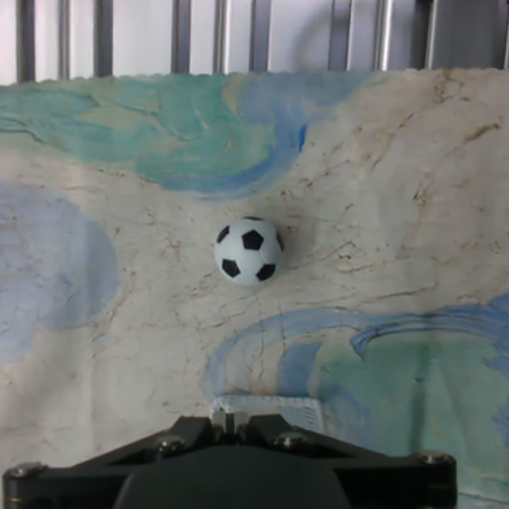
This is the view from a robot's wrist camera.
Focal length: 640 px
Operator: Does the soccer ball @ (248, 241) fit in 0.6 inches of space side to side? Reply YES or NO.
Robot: NO
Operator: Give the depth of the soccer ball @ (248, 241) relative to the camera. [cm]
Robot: 30.2
